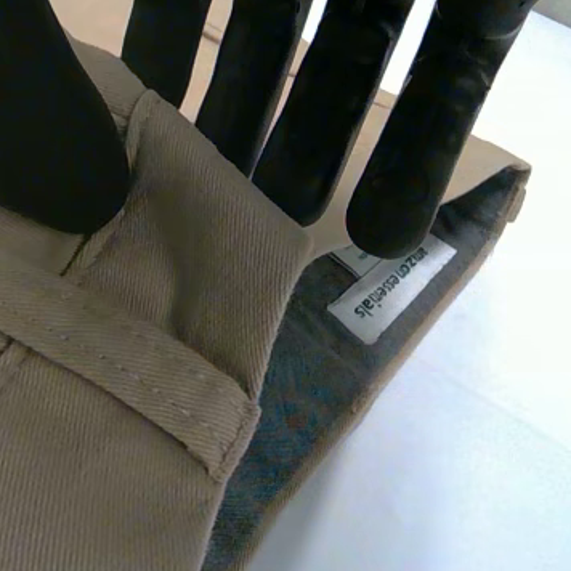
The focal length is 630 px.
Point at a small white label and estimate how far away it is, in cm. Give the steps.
Position in the image: (379, 299)
Endpoints: (376, 264), (412, 301)
Span in pixels = sqrt((412 - 376)^2 + (301 - 264)^2) = 52 px
True span: about 1.7 cm
Distance from the camera = focal length * true span / span in pixels = 630 * 1.7 / 52 = 20.6 cm
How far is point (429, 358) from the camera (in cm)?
19.6
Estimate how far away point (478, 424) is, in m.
0.183
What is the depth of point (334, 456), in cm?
16.1
